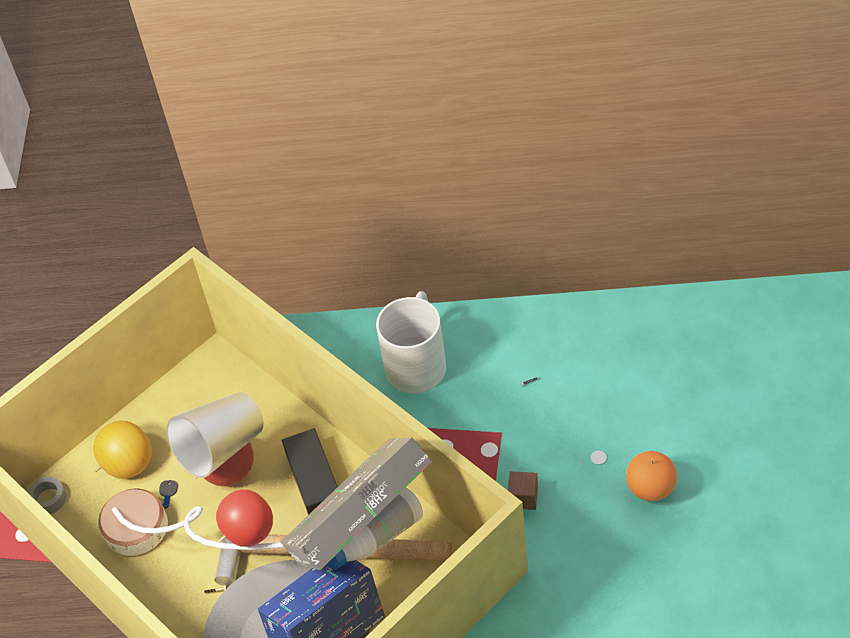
distance camera point (435, 561)
Report lengths in feet.

6.6

distance camera the bottle at (381, 529)
Report lengths in feet.

6.3

distance camera the can at (137, 514)
Report lengths in feet.

6.7

distance camera the key at (168, 490)
Report lengths in feet.

6.9

distance camera point (822, 66)
Report lengths in feet.

7.8

